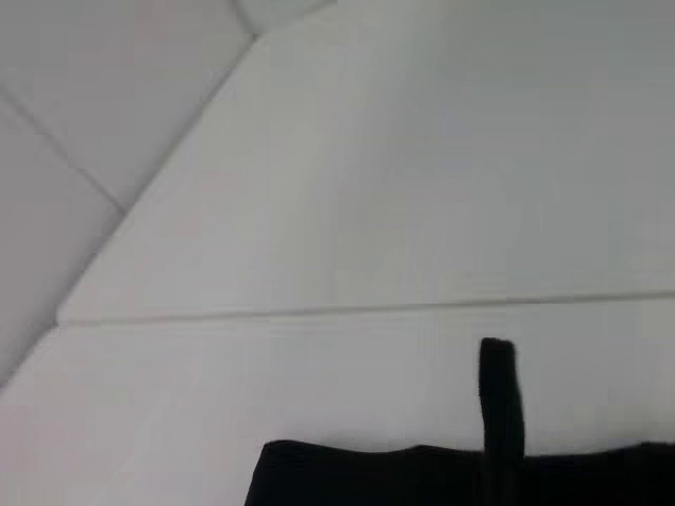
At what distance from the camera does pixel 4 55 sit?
76.7cm

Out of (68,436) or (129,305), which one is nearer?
(68,436)

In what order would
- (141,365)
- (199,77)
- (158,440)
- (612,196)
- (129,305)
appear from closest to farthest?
(612,196), (158,440), (141,365), (129,305), (199,77)

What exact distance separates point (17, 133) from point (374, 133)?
1.456ft

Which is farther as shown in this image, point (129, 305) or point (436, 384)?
point (129, 305)

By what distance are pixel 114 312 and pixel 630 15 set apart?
1.899 feet

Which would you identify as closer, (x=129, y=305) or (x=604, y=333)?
(x=604, y=333)

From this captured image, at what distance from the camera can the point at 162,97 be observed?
3.099 ft

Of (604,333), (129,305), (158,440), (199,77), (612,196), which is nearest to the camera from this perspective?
(604,333)

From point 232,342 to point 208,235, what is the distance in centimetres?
19.6

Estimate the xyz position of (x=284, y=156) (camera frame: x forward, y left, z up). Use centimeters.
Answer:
(73.1, 6.8, 11.2)

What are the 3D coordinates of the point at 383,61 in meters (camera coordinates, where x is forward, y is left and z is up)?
(0.760, -0.047, 0.229)

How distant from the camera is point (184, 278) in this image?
661 mm

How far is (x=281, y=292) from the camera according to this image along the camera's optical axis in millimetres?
547

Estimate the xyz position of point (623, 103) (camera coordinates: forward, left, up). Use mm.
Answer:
(474, -205, 111)

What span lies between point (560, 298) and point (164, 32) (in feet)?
2.55

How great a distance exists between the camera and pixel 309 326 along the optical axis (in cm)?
49.4

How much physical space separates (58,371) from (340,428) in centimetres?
40.0

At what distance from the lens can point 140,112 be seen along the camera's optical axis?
91.4 centimetres

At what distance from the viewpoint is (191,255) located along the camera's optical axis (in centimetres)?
68.7

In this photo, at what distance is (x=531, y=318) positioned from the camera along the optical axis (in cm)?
38.3

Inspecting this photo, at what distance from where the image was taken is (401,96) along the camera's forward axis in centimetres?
67.5

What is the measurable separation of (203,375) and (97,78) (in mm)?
520
